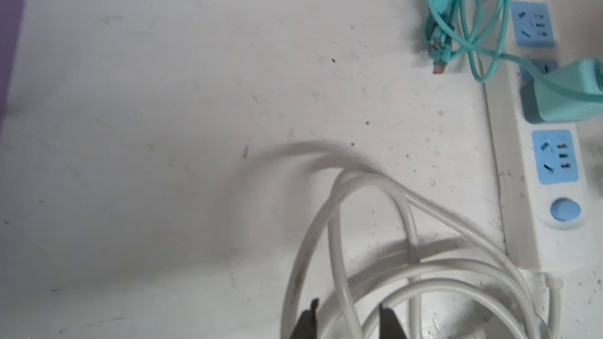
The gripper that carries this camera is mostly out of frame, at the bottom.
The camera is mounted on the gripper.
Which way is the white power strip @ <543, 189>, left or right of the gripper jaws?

Hmm, right.

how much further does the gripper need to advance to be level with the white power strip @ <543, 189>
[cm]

10.9 centimeters along the approach axis.

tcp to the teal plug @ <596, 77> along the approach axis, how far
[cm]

10.4 centimeters.

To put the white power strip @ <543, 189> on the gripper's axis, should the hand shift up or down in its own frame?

The gripper should go down.

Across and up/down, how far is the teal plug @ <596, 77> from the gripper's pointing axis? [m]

It's 0.139 meters right and 0.042 meters up.

